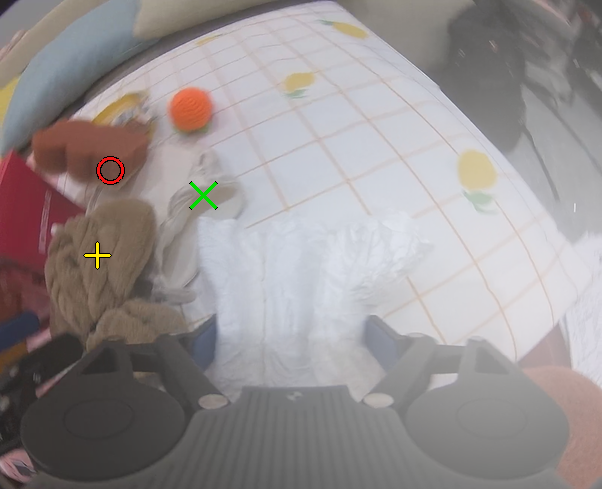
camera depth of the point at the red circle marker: 18.9 cm
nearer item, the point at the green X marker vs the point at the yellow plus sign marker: the point at the yellow plus sign marker
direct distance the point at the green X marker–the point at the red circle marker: 9.0 cm
